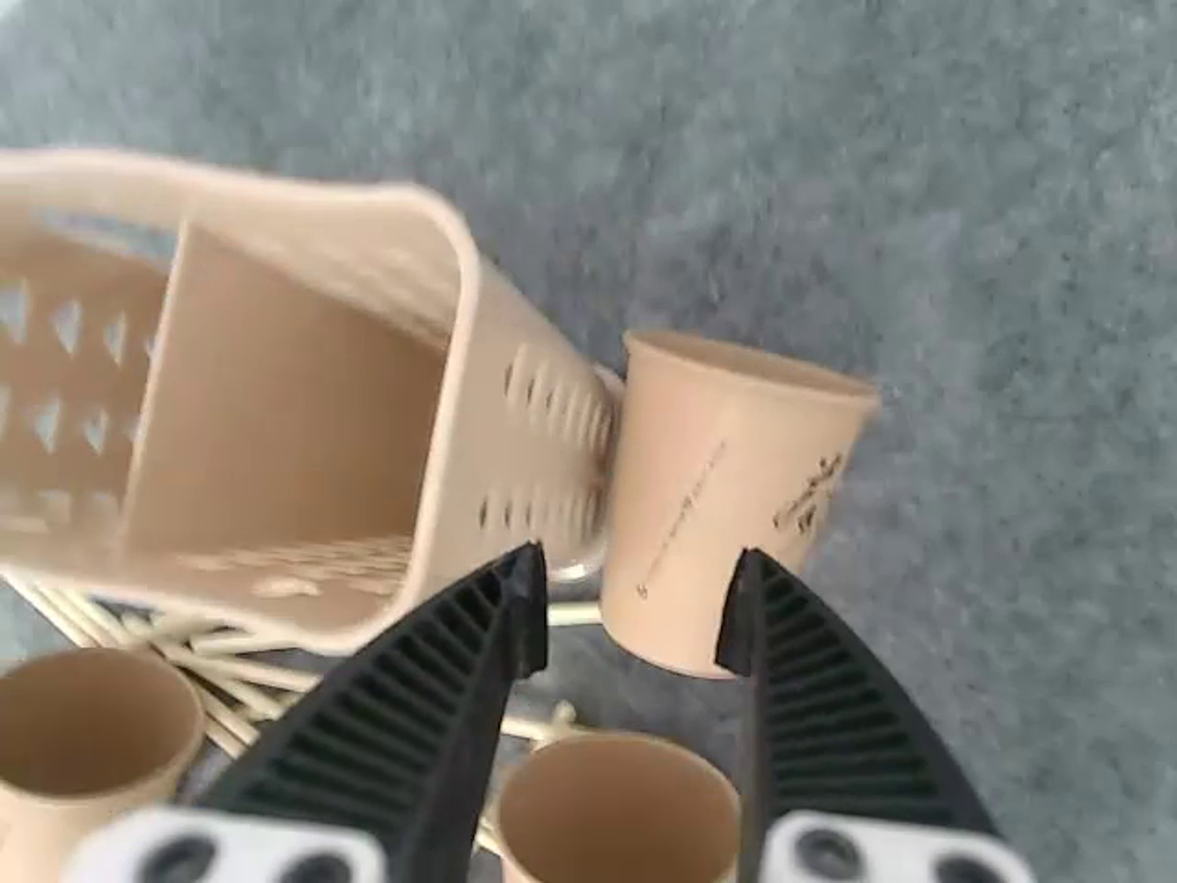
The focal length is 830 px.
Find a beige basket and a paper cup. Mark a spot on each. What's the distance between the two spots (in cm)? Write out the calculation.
Beige basket: pixel (308, 344), depth ≈ 24.5 cm
Paper cup: pixel (738, 433), depth ≈ 21.5 cm
Gap across the image ≈ 12.5 cm
Depth gap = 24.5 - 21.5 = 3.0 cm
Distance = √(gap across the image² + depth gap²) = √(12.5² + 3.0²) = 12.9 cm
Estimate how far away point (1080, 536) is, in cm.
25.5
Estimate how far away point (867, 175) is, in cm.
27.0
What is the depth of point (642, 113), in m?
0.292
